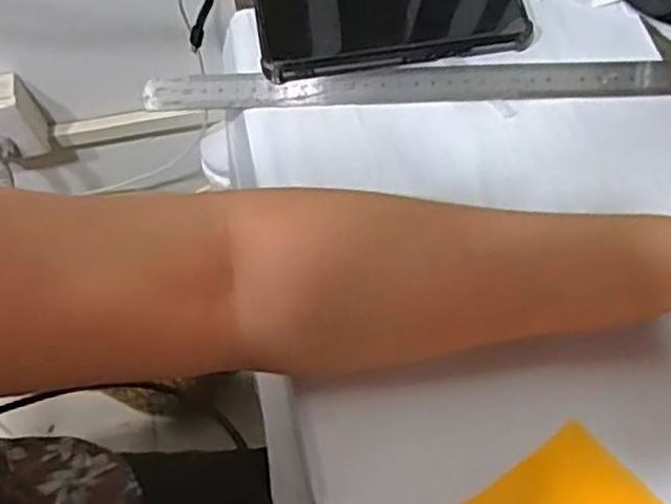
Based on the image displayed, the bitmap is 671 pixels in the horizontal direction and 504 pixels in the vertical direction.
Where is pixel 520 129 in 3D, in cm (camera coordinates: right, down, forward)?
(10.8, -7.2, 43.5)

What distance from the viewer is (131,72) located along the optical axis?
790 millimetres

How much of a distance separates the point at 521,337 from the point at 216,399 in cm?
74.3

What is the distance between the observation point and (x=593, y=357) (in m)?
0.36

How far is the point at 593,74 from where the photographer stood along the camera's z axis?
45.1 cm

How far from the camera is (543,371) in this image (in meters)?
0.36

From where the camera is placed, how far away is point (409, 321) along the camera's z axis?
339 millimetres

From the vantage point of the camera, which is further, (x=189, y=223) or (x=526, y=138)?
(x=526, y=138)

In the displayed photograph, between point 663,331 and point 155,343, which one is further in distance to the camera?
point 663,331

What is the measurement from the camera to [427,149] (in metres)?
0.44

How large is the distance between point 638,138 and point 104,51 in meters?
0.55

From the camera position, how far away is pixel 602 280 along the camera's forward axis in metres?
0.33

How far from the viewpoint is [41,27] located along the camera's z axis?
73.5 centimetres

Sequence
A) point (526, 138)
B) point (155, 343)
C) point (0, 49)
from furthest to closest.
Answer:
point (0, 49)
point (526, 138)
point (155, 343)

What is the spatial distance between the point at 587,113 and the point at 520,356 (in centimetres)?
16.0

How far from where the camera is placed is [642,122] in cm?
42.7

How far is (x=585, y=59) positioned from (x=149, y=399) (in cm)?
75.2

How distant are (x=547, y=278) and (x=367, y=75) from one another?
191 millimetres

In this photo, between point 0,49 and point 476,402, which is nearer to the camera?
point 476,402

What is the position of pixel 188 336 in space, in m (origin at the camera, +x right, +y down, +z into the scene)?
(-0.064, 0.037, 0.327)

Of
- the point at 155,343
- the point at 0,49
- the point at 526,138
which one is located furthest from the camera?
the point at 0,49

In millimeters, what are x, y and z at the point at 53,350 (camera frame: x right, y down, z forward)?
(-110, 38, 297)

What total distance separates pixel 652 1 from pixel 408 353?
0.29 metres
